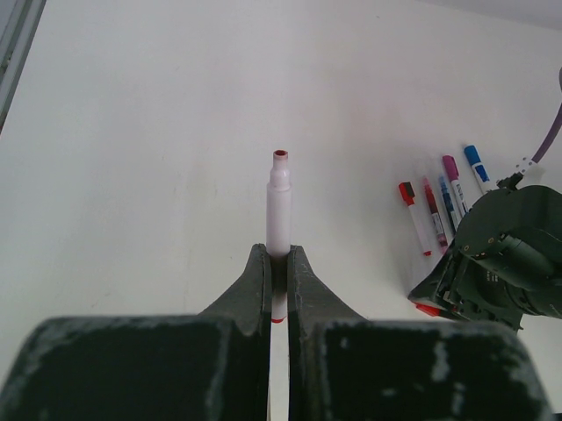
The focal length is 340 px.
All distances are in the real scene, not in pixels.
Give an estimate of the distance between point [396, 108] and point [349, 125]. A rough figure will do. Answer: 95 millimetres
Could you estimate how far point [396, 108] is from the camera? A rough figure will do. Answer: 534 millimetres
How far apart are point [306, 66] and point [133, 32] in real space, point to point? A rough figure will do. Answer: 254 millimetres
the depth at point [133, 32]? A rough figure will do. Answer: 481 millimetres
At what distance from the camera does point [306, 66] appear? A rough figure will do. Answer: 526 millimetres
